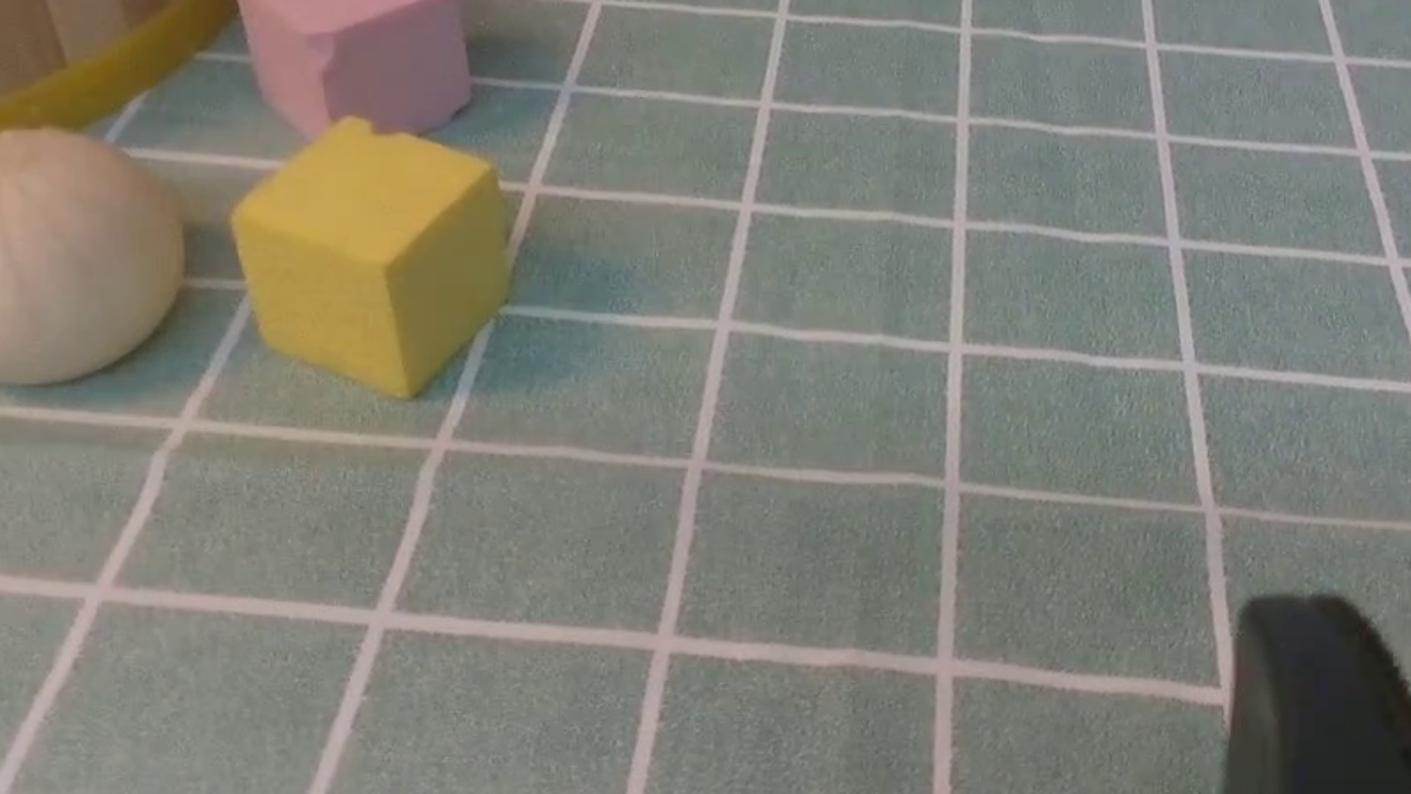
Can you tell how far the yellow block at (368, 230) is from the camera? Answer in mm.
292
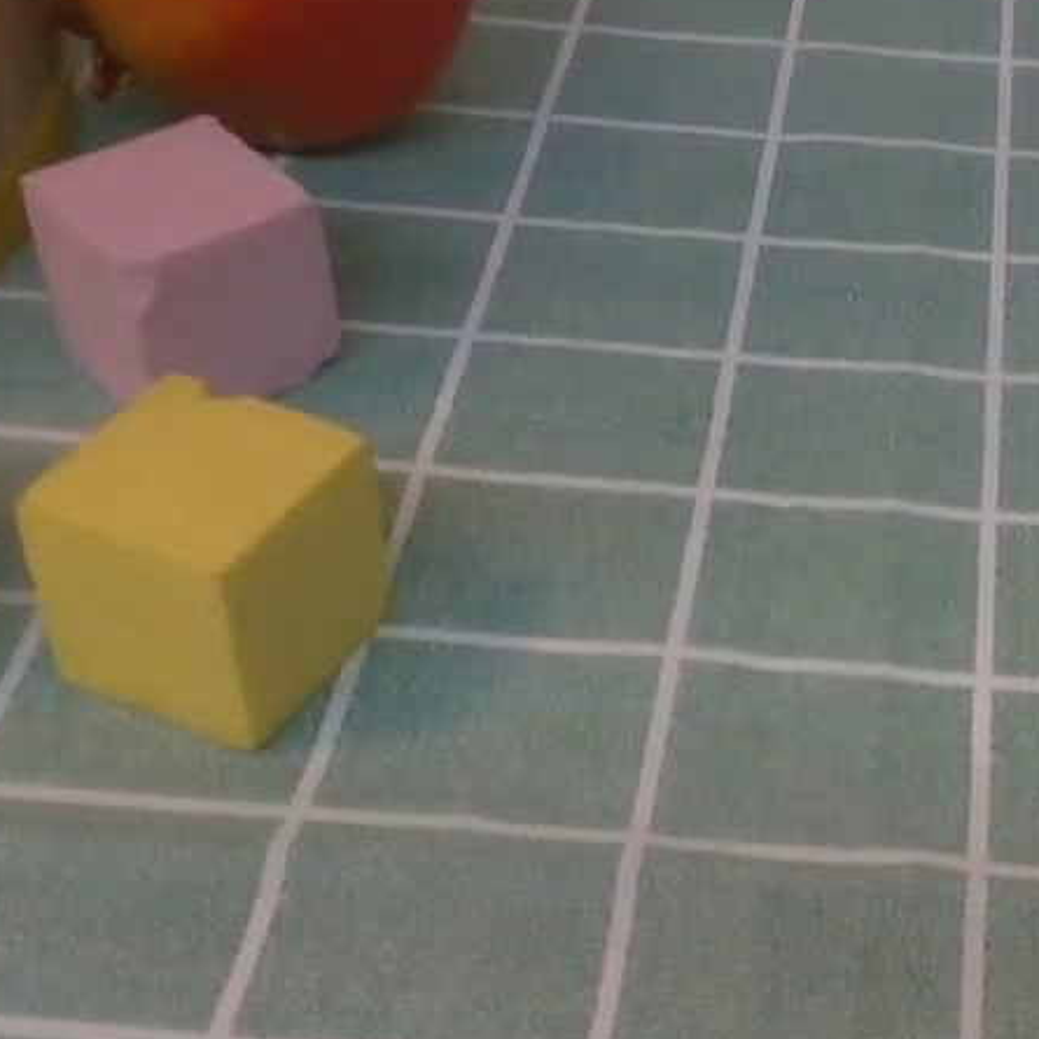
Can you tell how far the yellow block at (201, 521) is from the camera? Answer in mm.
290
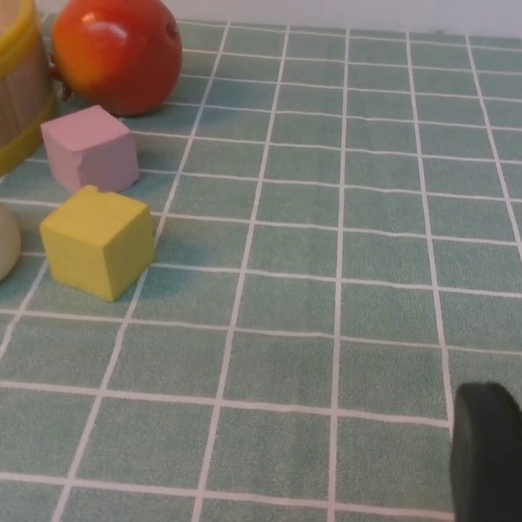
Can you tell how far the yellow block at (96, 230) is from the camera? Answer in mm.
291
